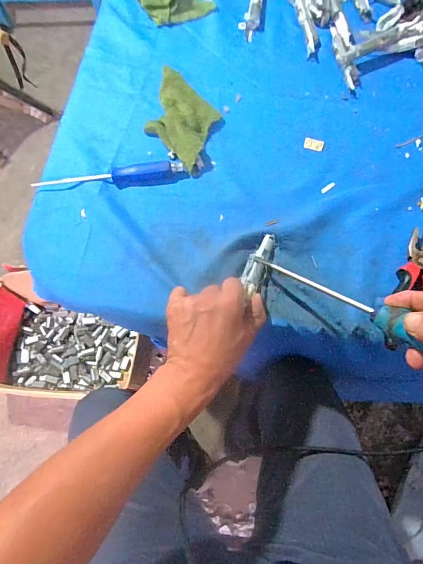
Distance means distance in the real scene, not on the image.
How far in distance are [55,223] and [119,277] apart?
0.361 feet

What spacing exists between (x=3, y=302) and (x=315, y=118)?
0.848m

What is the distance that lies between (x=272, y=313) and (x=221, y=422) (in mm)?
620

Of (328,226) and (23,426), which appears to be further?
(23,426)

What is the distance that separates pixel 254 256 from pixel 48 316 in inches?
32.06

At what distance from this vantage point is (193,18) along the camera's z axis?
611 mm

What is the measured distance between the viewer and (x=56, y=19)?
176.7 centimetres

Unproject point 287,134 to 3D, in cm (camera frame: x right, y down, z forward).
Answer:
(10.8, -20.6, 51.7)

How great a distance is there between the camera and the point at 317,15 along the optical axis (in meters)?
0.588

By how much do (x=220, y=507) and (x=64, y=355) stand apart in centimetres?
57.0

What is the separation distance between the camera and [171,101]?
1.681 ft

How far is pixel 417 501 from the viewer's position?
750 millimetres

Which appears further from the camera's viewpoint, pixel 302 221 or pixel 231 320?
pixel 302 221

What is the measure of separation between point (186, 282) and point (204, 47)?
402 mm

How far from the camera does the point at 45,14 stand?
172.4 cm

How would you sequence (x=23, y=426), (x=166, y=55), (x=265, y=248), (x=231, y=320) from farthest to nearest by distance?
1. (x=23, y=426)
2. (x=166, y=55)
3. (x=265, y=248)
4. (x=231, y=320)

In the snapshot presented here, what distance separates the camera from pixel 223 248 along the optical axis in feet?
1.435

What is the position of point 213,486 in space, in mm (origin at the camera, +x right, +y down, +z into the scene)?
(5, 519, 888)

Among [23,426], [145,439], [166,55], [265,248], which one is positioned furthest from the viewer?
[23,426]

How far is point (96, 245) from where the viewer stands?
1.457 feet

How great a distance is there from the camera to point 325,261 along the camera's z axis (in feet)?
1.401

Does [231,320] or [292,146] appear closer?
[231,320]

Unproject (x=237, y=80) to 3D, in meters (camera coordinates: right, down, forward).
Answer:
(0.040, -0.302, 0.560)
